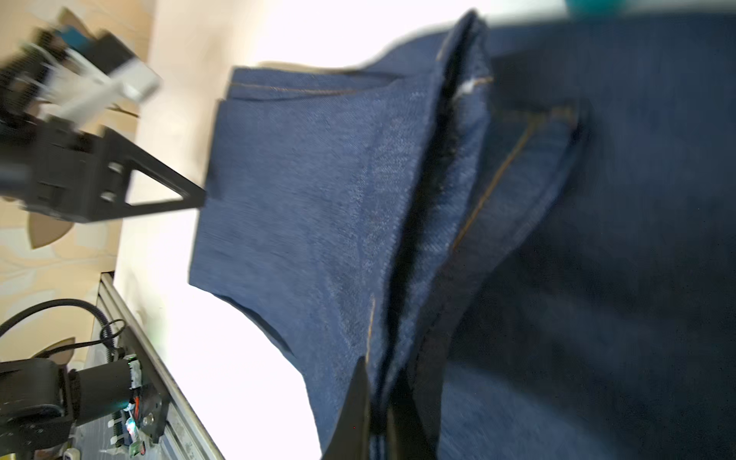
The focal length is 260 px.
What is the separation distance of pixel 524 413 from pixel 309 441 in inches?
6.42

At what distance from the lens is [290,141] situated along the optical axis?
0.656 ft

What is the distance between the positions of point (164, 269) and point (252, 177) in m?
0.269

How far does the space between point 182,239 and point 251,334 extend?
0.192 m

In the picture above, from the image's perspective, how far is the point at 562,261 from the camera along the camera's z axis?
0.103 meters

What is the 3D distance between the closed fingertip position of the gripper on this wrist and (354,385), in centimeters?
2.0

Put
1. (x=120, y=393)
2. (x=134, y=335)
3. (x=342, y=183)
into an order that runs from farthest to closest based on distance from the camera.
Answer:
(x=134, y=335) > (x=120, y=393) > (x=342, y=183)

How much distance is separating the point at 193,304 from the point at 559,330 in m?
0.377

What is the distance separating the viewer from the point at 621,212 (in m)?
0.093

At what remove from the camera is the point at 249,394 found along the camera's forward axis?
24.6 centimetres

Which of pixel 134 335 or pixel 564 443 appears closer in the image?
pixel 564 443

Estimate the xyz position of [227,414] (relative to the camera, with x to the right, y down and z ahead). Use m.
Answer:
(-0.153, 0.186, 0.267)

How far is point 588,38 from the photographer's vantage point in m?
0.101

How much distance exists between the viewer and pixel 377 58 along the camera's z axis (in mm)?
171

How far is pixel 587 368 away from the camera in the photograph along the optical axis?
0.338ft

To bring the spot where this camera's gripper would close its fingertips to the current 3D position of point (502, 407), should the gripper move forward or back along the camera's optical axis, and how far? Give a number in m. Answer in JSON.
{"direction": "forward", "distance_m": 0.025}

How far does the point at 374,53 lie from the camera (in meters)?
0.174

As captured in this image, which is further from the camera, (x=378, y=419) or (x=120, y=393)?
(x=120, y=393)

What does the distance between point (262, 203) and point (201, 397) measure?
0.243 meters

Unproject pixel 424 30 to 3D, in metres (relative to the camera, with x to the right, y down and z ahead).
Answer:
(0.030, -0.111, 0.158)

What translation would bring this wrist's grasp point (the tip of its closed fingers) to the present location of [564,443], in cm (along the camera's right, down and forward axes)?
(7.9, 3.5, 1.3)

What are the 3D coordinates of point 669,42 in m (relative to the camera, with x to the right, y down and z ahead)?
(0.101, -0.059, 0.088)

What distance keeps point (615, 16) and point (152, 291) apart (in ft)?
1.828

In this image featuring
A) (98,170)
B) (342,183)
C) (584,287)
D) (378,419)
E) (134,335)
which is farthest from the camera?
(134,335)

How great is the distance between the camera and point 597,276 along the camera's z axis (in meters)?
0.098

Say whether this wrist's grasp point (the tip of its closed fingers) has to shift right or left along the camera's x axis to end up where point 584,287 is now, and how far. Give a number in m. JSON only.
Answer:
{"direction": "right", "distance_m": 0.083}

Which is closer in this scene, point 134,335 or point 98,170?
point 98,170
